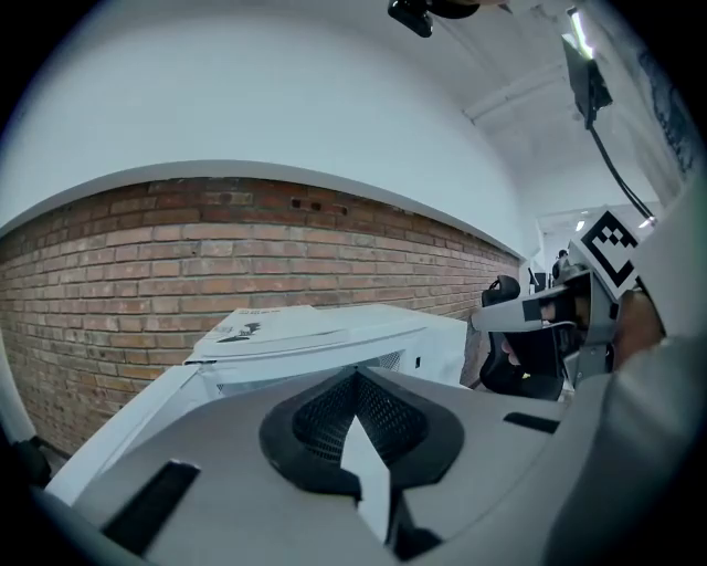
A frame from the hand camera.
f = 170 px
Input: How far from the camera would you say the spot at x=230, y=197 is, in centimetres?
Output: 45.0 centimetres
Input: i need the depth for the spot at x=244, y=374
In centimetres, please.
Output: 15.8 centimetres
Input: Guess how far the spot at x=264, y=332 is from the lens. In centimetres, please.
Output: 20.3 centimetres
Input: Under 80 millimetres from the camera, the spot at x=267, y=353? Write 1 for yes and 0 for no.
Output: 0
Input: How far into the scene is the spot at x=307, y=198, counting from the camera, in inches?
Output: 22.6 inches
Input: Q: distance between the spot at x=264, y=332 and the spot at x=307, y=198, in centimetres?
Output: 54.0 centimetres
